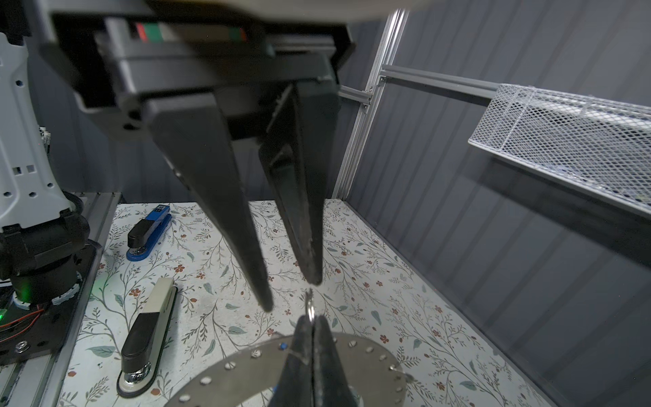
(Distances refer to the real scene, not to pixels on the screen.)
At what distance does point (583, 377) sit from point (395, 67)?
784 millimetres

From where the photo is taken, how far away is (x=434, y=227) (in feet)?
2.125

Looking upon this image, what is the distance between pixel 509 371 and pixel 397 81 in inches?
29.18

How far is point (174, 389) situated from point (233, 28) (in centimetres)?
39.9

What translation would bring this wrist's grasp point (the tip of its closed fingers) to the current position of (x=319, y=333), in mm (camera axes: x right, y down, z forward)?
(3, -6, -14)

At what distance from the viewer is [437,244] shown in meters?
0.641

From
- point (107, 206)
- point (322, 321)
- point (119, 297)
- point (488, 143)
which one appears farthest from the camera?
point (107, 206)

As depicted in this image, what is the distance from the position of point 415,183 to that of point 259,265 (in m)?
0.692

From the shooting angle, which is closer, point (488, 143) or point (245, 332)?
point (245, 332)

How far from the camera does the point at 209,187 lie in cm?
7.5

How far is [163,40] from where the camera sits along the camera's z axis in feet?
0.218

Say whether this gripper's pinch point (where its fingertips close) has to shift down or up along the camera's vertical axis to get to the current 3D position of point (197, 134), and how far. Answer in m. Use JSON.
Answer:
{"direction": "up", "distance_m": 0.069}

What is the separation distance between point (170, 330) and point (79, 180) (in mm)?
475

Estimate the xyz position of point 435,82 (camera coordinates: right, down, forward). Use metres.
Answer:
(0.327, -0.290, 0.612)

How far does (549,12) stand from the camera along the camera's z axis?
17.07 inches

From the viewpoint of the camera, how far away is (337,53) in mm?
103

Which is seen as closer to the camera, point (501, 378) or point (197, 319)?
point (197, 319)

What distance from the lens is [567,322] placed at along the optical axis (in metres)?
0.428

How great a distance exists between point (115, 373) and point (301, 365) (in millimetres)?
387

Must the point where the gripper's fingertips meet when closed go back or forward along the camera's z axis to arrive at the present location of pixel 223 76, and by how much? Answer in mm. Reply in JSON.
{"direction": "back", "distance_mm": 21}

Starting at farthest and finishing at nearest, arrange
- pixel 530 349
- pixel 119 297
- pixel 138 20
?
pixel 530 349
pixel 119 297
pixel 138 20

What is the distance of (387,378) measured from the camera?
114mm

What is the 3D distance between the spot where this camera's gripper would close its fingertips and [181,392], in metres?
0.056

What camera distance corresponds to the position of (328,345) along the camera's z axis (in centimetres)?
7.4

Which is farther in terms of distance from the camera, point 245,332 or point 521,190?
point 521,190

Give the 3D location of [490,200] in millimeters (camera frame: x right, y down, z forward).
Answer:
(411, 5, 529)

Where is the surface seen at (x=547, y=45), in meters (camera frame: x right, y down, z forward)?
(0.448, -0.272, 0.437)
